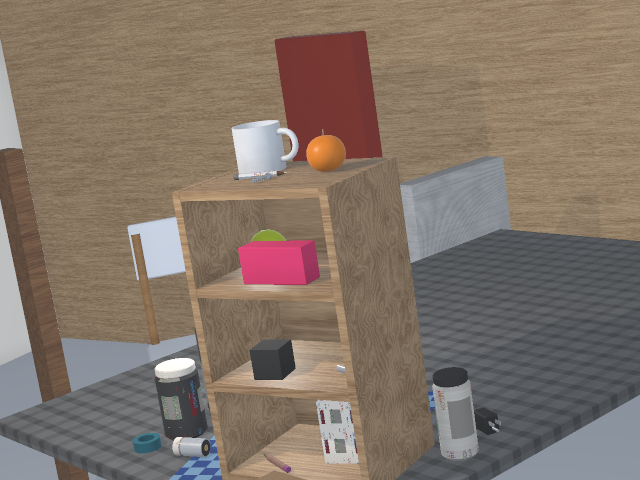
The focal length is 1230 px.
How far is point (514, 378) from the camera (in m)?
2.37
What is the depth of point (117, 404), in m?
2.56
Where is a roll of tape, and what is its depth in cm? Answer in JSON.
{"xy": [147, 443], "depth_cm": 226.7}
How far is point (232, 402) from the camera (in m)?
2.09
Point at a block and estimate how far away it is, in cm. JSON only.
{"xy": [272, 359], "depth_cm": 200.6}
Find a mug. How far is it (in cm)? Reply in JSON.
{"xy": [262, 146], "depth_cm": 201.7}
